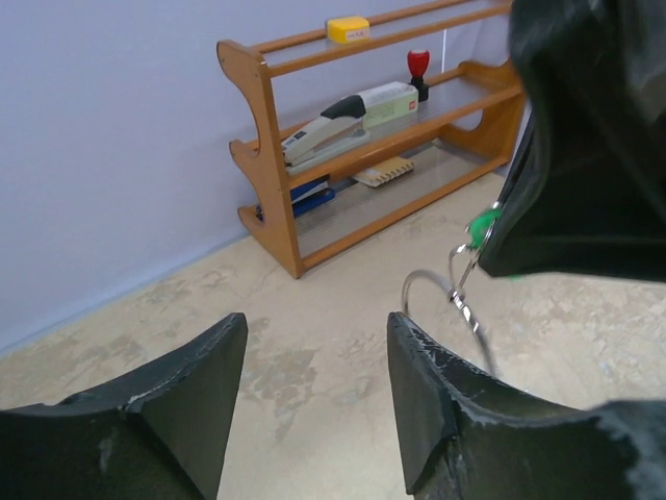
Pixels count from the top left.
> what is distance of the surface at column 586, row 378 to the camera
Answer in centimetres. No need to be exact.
43
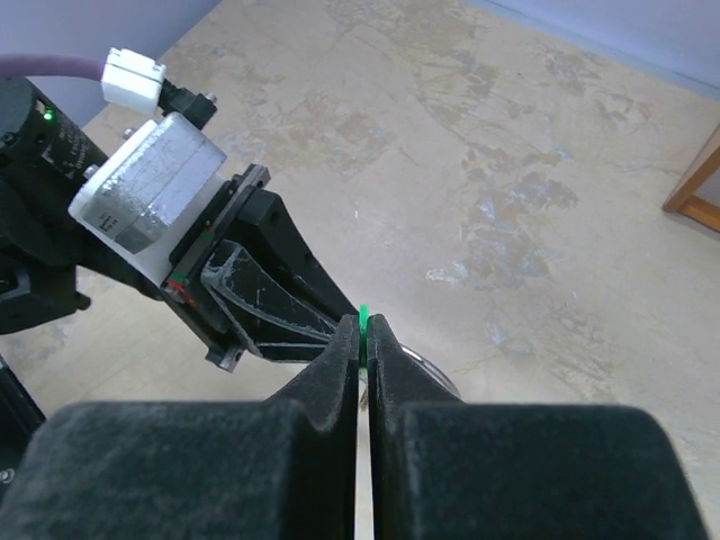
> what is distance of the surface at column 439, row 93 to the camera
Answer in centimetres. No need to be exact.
53
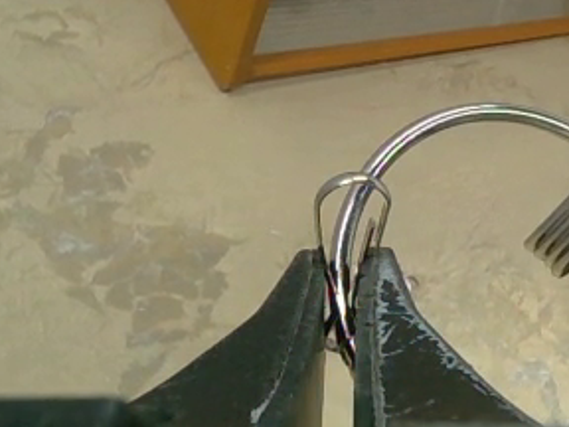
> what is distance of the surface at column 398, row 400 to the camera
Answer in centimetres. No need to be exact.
8
